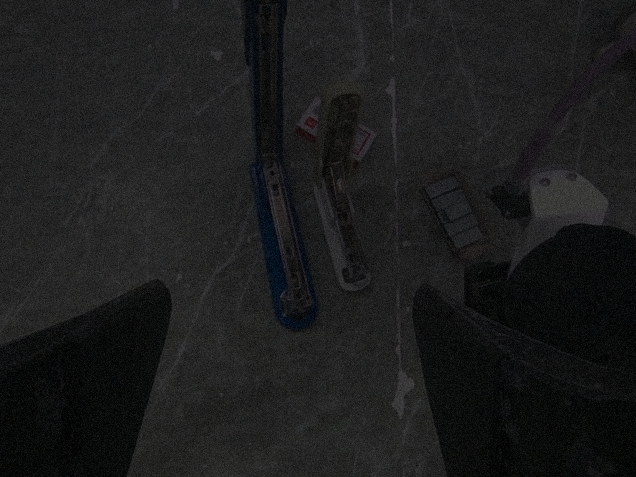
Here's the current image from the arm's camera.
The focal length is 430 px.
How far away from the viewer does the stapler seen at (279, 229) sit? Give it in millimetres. 357 mm.
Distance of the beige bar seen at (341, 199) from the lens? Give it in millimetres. Looks like 362 mm.
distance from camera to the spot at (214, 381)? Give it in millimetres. The camera is 343 mm from the spot at (214, 381).
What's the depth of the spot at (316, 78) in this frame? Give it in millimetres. Roughly 431 mm from the viewpoint.
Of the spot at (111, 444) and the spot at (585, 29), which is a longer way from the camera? The spot at (585, 29) is more distant.
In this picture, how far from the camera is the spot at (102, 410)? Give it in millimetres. Somewhere near 100 mm.
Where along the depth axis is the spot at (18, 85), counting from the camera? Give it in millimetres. Roughly 377 mm from the viewpoint.
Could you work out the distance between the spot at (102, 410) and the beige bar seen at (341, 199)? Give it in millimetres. My estimate is 282 mm.
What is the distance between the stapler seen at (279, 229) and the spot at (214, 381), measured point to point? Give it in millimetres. Around 134 mm, point to point.
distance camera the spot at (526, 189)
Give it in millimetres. The spot at (526, 189) sits about 263 mm away.
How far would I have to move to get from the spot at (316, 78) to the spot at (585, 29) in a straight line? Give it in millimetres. ~337 mm
